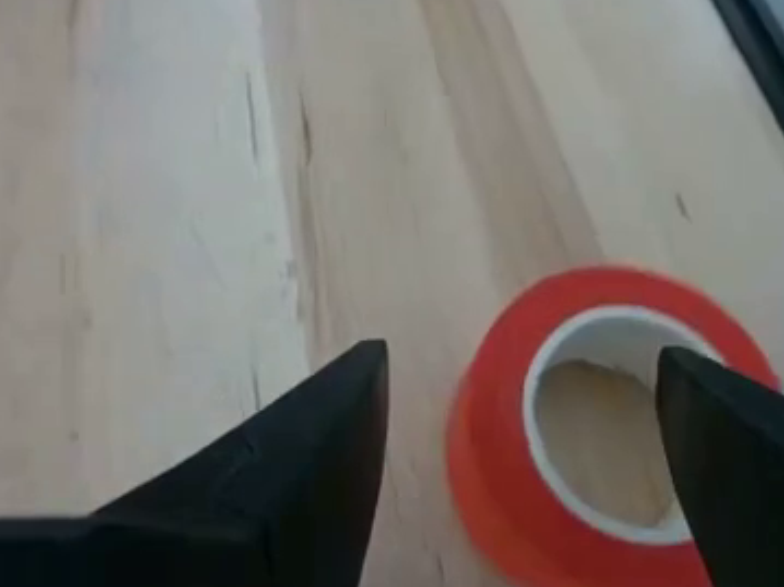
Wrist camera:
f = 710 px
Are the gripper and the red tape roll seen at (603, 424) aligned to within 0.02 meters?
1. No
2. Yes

1

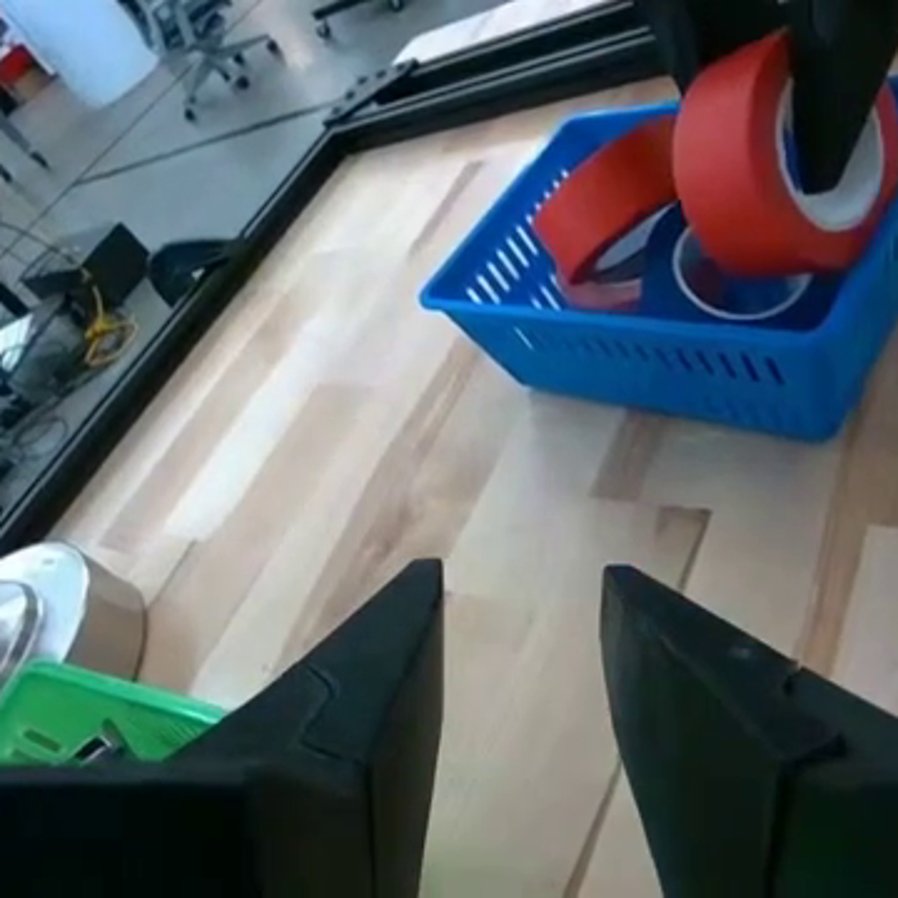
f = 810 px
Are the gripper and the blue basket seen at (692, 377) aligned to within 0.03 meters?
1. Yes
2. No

2

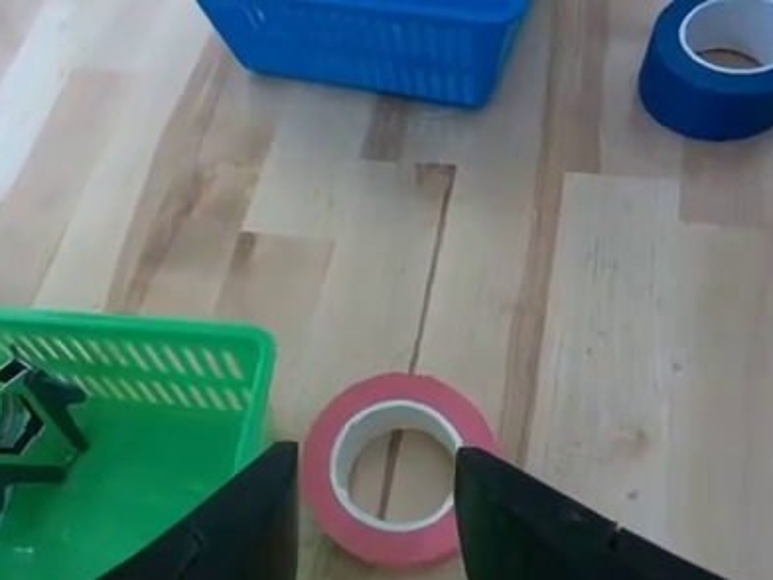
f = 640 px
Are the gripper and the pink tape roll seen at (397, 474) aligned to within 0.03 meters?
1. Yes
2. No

2

